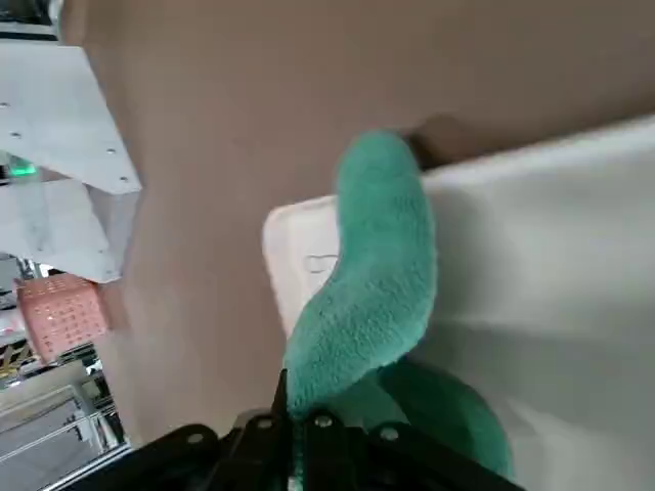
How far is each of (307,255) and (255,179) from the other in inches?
2.97

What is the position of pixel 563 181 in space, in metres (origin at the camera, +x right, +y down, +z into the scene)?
(0.081, -0.023, 0.135)

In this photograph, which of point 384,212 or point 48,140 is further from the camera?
point 48,140

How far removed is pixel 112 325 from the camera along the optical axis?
107.3 centimetres

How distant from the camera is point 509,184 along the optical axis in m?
0.149

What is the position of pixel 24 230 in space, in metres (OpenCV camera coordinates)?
(-0.564, -0.031, 0.727)

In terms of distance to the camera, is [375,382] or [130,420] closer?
[375,382]

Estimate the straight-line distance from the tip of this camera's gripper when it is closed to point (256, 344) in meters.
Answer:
0.230

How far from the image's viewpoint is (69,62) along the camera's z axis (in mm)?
536

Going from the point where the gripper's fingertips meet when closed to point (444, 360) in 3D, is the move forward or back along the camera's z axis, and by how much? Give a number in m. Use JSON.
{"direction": "forward", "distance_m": 0.044}

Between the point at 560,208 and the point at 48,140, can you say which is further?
the point at 48,140

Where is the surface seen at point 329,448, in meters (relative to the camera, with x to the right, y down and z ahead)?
(0.000, 0.047, 0.093)

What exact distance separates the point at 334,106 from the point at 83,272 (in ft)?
2.377

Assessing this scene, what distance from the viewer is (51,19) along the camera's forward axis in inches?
24.15

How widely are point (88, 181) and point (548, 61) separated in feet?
1.683

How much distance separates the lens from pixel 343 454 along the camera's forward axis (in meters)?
0.088

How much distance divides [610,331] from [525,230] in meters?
0.045

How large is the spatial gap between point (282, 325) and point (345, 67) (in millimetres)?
203

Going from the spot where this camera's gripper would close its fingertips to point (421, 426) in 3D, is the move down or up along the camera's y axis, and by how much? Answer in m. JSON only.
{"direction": "down", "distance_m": 0.025}

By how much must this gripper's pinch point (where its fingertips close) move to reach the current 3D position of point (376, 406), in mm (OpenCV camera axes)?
(24, -2, -26)

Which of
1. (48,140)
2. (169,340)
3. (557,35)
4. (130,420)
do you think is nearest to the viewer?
(557,35)

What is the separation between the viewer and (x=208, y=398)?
552 millimetres

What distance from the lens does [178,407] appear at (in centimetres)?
71.9

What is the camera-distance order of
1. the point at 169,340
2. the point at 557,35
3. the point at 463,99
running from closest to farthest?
the point at 557,35 → the point at 463,99 → the point at 169,340

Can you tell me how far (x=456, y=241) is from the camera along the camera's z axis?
175 mm

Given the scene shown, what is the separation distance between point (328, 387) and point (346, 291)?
32 mm

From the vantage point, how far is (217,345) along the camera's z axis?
0.461m
